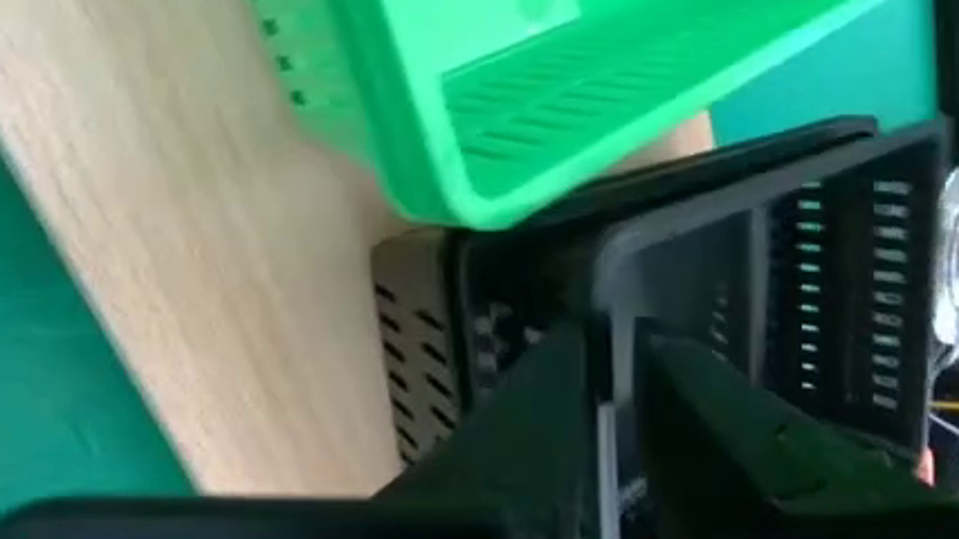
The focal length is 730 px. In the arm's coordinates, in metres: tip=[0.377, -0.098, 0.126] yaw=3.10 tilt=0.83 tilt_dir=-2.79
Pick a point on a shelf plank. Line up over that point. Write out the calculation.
Shelf plank: pixel (108, 106)
Where the gripper would land: (418, 308)
Error right in the picture ≈ -0.044 m
Error up in the picture ≈ 0.038 m
Picture right, in the arm's axes = (cos(yaw), sin(yaw)) = (cos(3.10), sin(3.10)) = (-0.999, 0.042)
Picture up, in the arm's axes = (-sin(yaw), cos(yaw)) = (-0.042, -0.999)
Move = error right · picture right + error up · picture up = -0.044 · (-0.999, 0.042) + 0.038 · (-0.042, -0.999) = (0.042, -0.040) m
Target = tip + move = (0.377, -0.098) + (0.042, -0.040) = (0.419, -0.138) m
Length of the move = √(0.042² + (-0.040)²) = 0.058 m
Lined up to begin with (within 0.02 m)? 0.058 ≥ 0.02, so no
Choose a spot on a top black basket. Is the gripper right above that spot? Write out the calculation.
Top black basket: pixel (800, 299)
Where the gripper would land: (418, 308)
Error right in the picture ≈ 0.144 m
Error up in the picture ≈ -0.015 m
Picture right, in the arm's axes = (cos(yaw), sin(yaw)) = (cos(3.10), sin(3.10)) = (-0.999, 0.042)
Picture up, in the arm's axes = (-sin(yaw), cos(yaw)) = (-0.042, -0.999)
Move = error right · picture right + error up · picture up = 0.144 · (-0.999, 0.042) + (-0.015) · (-0.042, -0.999) = (-0.143, 0.021) m
Target = tip + move = (0.377, -0.098) + (-0.143, 0.021) = (0.234, -0.077) m
Length of the move = √((-0.143)² + 0.021²) = 0.145 m
Lined up (within 0.02 m)? 0.145 ≥ 0.02, so no
